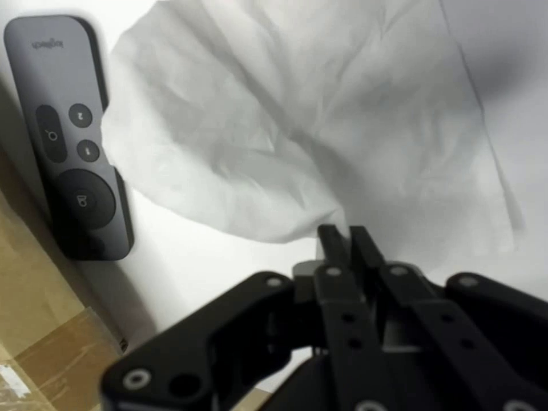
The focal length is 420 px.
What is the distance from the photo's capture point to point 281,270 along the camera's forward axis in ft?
0.865

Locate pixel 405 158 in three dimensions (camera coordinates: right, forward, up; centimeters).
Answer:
(6.5, 21.1, 2.3)

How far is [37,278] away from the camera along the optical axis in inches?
8.35

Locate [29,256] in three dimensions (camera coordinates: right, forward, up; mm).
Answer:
(-124, 209, -26)

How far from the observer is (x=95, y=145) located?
230 mm

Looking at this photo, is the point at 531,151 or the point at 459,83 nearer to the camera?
the point at 459,83

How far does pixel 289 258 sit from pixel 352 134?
0.296 ft

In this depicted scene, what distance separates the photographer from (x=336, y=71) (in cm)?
20.6

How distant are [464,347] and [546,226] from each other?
0.626 feet

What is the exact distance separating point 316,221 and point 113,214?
0.137 metres

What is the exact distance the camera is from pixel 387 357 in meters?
0.094

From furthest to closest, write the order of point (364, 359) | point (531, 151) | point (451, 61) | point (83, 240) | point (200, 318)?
point (83, 240)
point (531, 151)
point (451, 61)
point (200, 318)
point (364, 359)

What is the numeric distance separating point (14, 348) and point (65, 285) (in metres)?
0.037

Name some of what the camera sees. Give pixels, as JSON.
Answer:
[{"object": "tissue", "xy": [221, 170]}]

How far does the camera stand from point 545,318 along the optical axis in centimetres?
10.5

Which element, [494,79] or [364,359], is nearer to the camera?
[364,359]

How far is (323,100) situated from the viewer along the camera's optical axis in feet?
0.687

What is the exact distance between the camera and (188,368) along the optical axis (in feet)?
0.287
